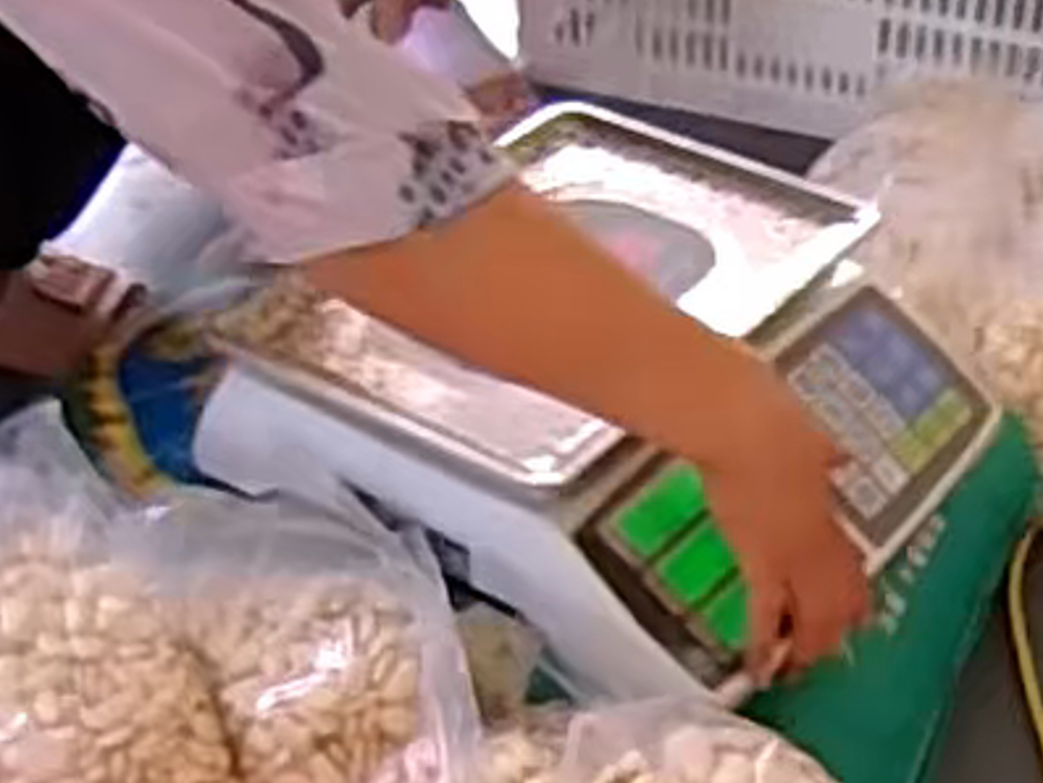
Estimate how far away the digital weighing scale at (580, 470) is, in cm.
102.1
